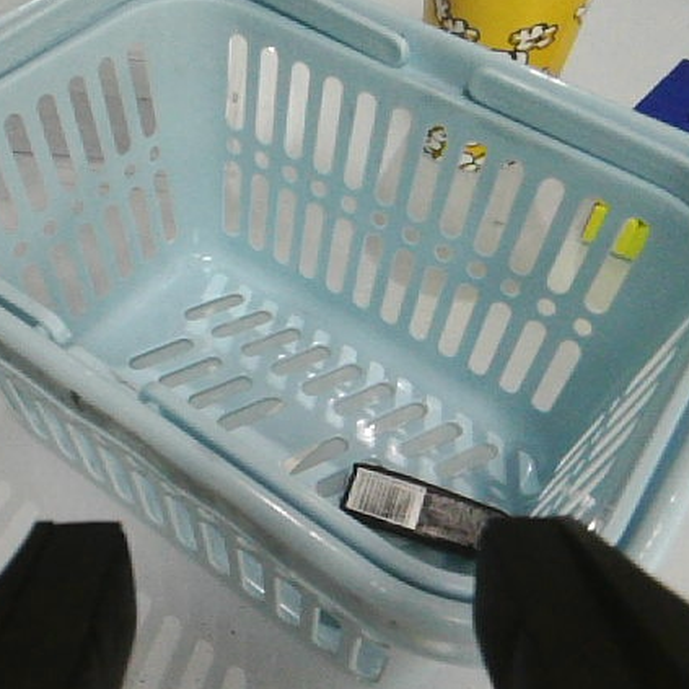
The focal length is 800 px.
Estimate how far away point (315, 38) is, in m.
0.368
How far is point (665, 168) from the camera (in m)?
0.309
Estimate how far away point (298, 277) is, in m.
0.477
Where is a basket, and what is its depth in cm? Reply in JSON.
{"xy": [256, 241], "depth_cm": 48.1}
